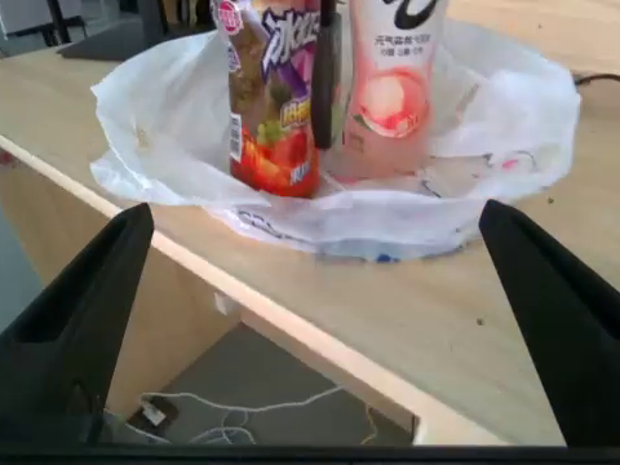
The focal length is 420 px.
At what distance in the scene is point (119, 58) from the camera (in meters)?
0.599

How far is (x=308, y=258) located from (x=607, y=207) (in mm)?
215

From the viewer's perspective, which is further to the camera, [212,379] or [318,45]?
[212,379]

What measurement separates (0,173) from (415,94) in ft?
2.433

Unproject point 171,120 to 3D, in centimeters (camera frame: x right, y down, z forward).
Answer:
(-11.2, -9.0, 33.7)

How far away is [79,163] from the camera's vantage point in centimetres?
38.8

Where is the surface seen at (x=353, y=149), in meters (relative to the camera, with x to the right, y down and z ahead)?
(0.034, -0.066, 0.337)

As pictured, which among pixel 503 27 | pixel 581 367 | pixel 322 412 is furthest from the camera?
pixel 322 412

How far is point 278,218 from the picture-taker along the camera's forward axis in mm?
270

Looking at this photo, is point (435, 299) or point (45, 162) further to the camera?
point (45, 162)

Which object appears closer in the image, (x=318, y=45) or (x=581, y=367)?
(x=581, y=367)

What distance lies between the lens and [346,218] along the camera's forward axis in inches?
10.30

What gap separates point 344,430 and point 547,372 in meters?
1.113

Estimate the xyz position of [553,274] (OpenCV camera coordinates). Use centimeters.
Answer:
(5.4, 0.9, 9.6)

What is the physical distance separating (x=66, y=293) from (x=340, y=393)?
1.155 meters

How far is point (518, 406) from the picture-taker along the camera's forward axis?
19.9 cm

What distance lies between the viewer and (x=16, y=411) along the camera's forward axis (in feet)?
0.199

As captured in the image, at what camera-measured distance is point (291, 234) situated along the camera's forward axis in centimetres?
27.1

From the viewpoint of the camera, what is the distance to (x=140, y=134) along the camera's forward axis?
313mm

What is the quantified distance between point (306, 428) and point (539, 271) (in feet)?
3.748

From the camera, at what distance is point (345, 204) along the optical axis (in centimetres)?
26.1

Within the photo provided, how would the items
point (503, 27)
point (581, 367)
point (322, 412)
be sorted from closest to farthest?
point (581, 367), point (503, 27), point (322, 412)

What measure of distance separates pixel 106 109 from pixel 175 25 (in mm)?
497
